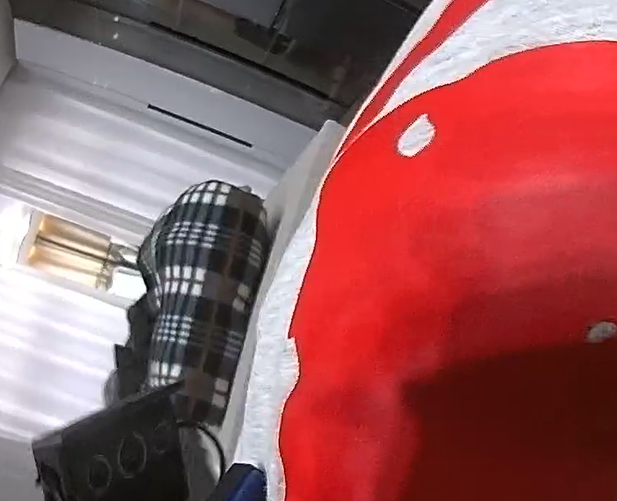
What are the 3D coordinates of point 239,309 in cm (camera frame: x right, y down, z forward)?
(-7.3, 5.8, 52.2)

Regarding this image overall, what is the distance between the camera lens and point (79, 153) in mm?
3351

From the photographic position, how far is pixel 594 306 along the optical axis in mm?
55

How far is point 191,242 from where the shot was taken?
1.714ft

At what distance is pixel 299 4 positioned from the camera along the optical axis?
198.9 cm

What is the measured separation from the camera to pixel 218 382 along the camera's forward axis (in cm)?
49.8

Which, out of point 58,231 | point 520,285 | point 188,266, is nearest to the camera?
point 520,285

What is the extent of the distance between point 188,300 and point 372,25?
5.981 ft

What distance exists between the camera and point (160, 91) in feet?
10.357

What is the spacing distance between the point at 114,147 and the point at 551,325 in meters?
3.763

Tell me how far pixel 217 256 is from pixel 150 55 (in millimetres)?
2730

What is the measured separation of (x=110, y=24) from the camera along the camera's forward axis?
257.8 cm

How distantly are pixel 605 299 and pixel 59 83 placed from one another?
157.71 inches

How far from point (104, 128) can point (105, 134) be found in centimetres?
4.6

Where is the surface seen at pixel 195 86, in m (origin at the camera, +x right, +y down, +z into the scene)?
(-0.750, -1.016, 3.012)

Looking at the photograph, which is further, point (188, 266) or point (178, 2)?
point (178, 2)

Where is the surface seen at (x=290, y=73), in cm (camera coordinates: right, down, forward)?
(-14.6, -96.5, 269.1)

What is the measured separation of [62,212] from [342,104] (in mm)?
2011

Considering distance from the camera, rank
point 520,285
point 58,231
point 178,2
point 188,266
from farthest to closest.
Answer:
point 58,231 > point 178,2 > point 188,266 > point 520,285

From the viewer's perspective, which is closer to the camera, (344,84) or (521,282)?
(521,282)

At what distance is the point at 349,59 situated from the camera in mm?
2260

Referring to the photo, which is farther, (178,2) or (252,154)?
(252,154)

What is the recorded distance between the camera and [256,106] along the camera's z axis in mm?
3098
